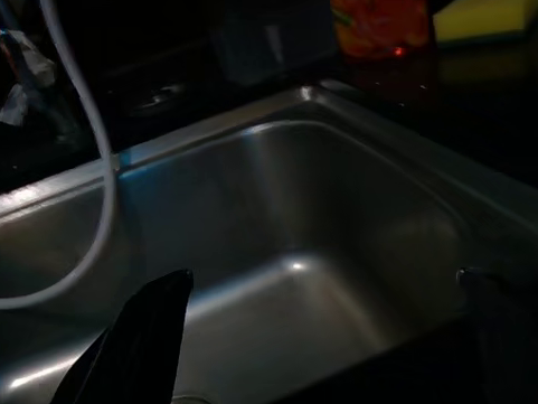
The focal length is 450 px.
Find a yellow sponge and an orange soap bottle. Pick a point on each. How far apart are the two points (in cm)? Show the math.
Yellow sponge: at (494, 15), depth ~ 36.7 cm
Orange soap bottle: at (377, 1), depth ~ 39.2 cm
Difference across the image ~ 9.4 cm
Depth difference = 39.2 - 36.7 = 2.5 cm
Total distance = sqrt(difference across the image**2 + depth difference**2) = sqrt(9.4**2 + 2.5**2) = 9.7 cm
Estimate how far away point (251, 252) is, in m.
0.51
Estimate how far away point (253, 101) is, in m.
0.47
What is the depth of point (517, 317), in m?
0.08
